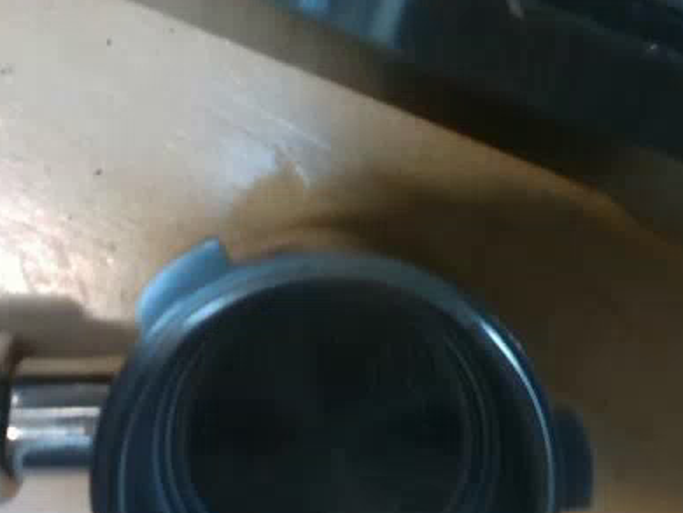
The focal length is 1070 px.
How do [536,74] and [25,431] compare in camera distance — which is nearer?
[536,74]

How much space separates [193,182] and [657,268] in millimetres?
74

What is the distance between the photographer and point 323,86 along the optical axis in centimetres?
16.5

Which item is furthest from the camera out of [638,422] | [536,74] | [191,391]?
[638,422]

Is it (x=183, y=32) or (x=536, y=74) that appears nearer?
(x=536, y=74)

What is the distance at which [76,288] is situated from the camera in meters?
0.172

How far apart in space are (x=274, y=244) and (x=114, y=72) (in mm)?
37

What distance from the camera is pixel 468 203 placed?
0.167 m

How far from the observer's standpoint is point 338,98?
165mm

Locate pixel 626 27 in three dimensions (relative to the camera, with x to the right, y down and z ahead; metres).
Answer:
(0.029, -0.023, 0.108)

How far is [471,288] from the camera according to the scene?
17.0cm

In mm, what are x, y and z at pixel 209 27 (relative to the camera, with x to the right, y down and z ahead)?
(-20, -35, 162)

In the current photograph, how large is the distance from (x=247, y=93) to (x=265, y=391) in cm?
4.6

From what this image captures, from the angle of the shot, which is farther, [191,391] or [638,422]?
[638,422]

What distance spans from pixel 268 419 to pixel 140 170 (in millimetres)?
45

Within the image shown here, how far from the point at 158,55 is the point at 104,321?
44 mm

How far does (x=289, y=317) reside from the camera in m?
0.152

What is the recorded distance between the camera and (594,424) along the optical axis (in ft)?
0.568

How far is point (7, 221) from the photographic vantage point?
171mm

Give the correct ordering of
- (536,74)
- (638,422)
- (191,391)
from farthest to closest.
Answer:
(638,422) > (191,391) > (536,74)

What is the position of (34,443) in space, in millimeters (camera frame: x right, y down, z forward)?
(-46, 28, 161)

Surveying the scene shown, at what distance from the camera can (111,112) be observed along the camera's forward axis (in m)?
0.167
